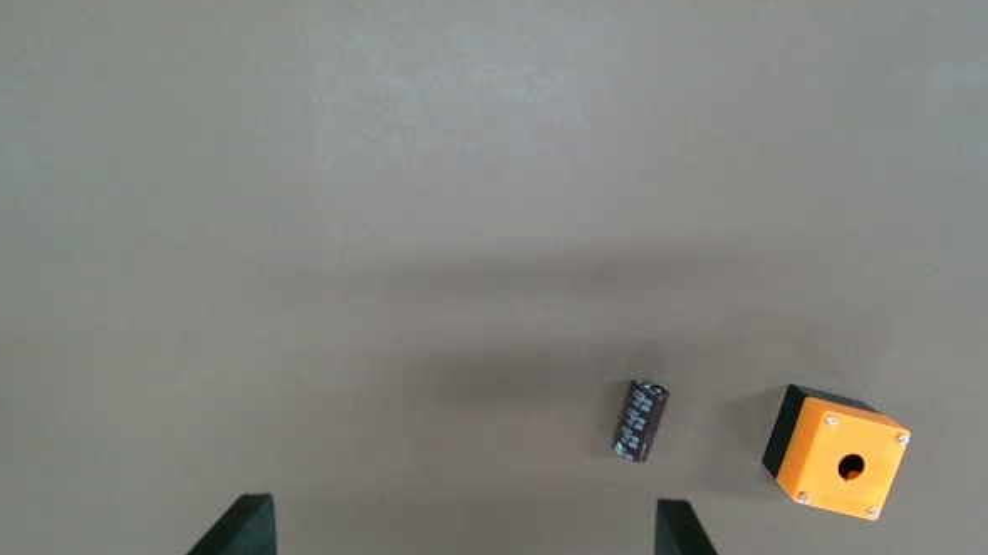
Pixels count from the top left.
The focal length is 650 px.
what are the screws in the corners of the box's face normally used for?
holding the cover on
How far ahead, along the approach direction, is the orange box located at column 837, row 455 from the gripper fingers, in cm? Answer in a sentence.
Along where the gripper points, the separation between its tips and the orange box located at column 837, row 455 is 31.9 centimeters.
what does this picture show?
a mostly bare greyish surface with a dark cylindrical part and an orange and black box on it, viewed from above a gripper.
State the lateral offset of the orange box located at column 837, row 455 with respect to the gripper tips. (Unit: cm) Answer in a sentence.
For the fingers to line up with the orange box located at column 837, row 455, the hand should shift 26.3 centimeters to the right.
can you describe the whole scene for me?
a plain grey-brown surface is seen from above, mostly empty with some soft shadows. toward the lower right there's a small dark cylinder with pale markings and an orange and black box with a round hole in its face. two dark gripper fingers poke in at the bottom edge.
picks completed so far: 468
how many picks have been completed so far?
468 picks
